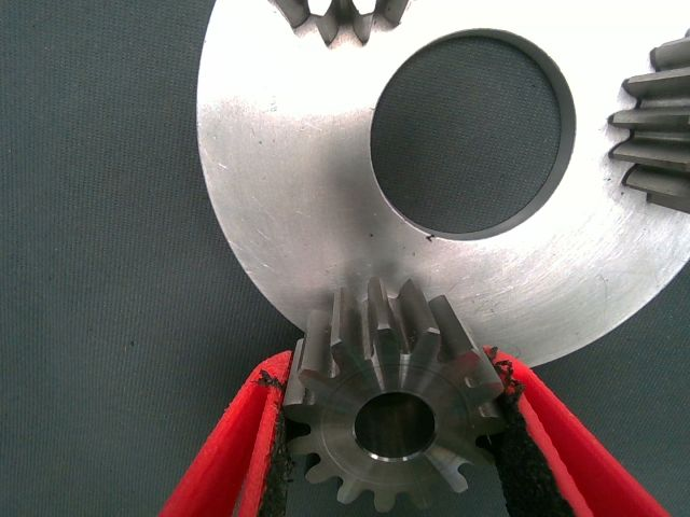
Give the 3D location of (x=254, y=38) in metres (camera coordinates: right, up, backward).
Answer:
(-0.022, 0.049, -0.094)

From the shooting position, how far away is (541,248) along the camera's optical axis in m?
0.111

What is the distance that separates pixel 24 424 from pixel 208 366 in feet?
0.220

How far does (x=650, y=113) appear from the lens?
0.300 ft

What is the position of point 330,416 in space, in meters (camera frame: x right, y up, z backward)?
(-0.004, -0.031, -0.077)

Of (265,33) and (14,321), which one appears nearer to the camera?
(265,33)

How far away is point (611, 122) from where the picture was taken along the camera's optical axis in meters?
0.101

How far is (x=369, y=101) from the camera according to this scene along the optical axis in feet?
0.328

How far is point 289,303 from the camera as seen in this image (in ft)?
0.383

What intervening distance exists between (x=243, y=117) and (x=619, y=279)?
0.109 m

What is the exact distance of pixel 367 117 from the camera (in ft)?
0.332

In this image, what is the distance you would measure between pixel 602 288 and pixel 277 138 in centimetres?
9.7

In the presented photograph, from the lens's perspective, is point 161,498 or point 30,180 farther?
point 161,498

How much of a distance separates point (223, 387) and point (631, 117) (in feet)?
0.444

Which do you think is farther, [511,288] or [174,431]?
[174,431]

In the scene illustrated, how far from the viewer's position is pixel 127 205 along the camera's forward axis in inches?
4.52

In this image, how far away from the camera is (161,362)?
0.130 metres

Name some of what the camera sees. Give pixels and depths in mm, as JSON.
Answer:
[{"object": "round silvery plate", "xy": [281, 161], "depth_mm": 104}, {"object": "smaller gear", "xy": [392, 415], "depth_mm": 80}]
